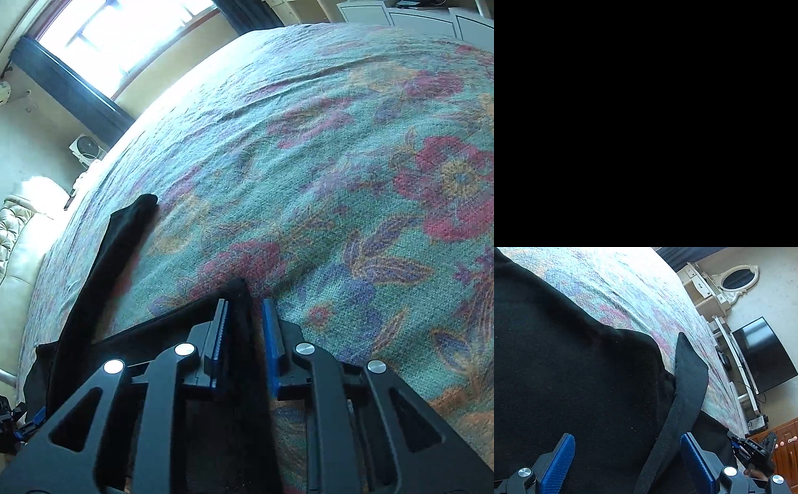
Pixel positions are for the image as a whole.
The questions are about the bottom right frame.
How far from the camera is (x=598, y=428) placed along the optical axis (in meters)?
0.139

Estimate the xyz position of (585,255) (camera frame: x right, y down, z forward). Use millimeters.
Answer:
(-108, -228, 286)

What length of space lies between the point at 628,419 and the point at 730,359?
6.608 ft

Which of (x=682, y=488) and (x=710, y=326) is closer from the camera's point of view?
(x=682, y=488)

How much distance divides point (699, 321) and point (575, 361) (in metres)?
0.987

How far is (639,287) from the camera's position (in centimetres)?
43.0

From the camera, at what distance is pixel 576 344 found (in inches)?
6.11

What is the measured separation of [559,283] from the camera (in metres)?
0.187

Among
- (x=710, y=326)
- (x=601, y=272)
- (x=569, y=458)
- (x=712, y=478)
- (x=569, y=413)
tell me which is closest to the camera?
(x=712, y=478)

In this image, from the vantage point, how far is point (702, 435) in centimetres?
31.6

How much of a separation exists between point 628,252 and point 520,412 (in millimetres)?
661

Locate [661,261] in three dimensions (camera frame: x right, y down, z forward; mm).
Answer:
(132, -811, 1161)

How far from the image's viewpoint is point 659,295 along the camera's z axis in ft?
1.782

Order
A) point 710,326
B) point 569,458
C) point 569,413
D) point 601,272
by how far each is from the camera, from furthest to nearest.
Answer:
1. point 710,326
2. point 601,272
3. point 569,413
4. point 569,458

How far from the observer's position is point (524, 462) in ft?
0.259

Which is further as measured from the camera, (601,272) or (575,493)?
(601,272)

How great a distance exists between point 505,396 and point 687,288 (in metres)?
2.882

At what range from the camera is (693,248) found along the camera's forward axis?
247.9 cm

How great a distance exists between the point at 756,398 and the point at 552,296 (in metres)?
1.855

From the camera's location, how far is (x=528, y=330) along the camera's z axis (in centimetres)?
11.9

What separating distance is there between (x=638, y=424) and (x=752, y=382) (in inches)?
69.93

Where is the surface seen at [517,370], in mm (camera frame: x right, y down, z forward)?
(-87, -2, 101)
